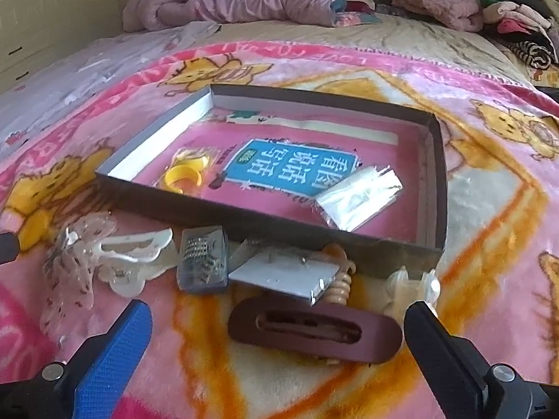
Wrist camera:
- the plastic packet at pixel (369, 190) - width: 4.0 centimeters
- distance from camera to the plastic packet at pixel (369, 190): 26.1 centimeters
